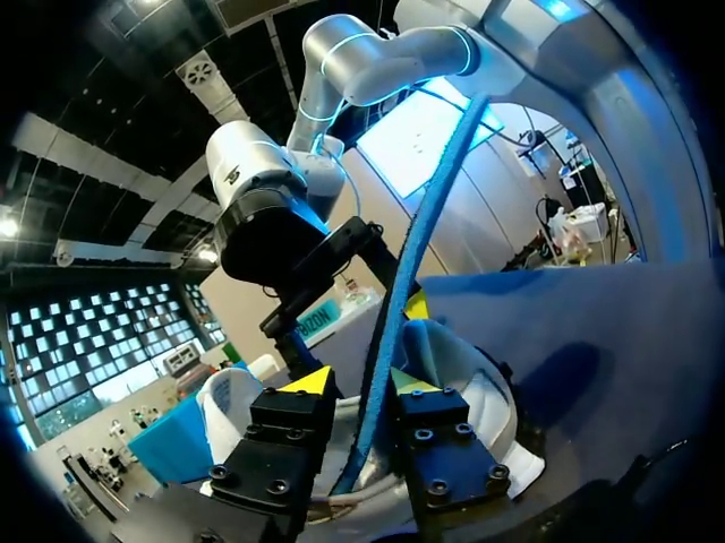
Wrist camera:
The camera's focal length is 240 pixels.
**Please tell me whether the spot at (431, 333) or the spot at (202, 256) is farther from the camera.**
the spot at (202, 256)

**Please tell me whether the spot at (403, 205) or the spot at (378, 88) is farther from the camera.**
the spot at (403, 205)

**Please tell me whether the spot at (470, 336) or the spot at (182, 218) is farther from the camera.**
the spot at (182, 218)

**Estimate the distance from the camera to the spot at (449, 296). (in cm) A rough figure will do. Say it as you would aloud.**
forty-nine centimetres

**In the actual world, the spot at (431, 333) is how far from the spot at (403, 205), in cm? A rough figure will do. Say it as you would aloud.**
two hundred three centimetres

